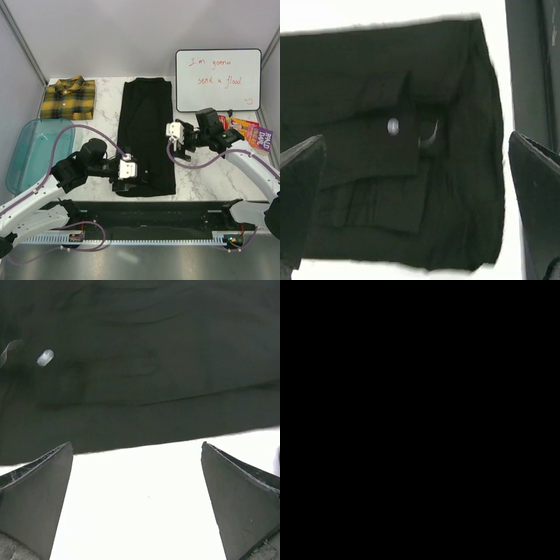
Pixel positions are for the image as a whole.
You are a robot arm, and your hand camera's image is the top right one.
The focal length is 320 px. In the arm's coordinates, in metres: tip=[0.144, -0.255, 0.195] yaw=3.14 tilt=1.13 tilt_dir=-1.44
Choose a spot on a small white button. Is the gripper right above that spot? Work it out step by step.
Small white button: at (393, 125)
Going straight down, the gripper lands at: (469, 160)
Error right in the image ≈ -0.075 m
Error up in the image ≈ 0.038 m
Image right, in the arm's axes = (cos(yaw), sin(yaw)) = (cos(3.14), sin(3.14)) = (-1.000, 0.002)
Image up, in the arm's axes = (-sin(yaw), cos(yaw)) = (-0.002, -1.000)
Move = error right × image right + error up × image up = -0.075 × (-1.000, 0.002) + 0.038 × (-0.002, -1.000) = (0.075, -0.038) m
Goal = tip + move = (0.144, -0.255) + (0.075, -0.038) = (0.219, -0.293) m
Distance to move = √(0.075² + (-0.038)²) = 0.084 m
Lined up (within 0.02 m)? 0.084 ≥ 0.02, so no
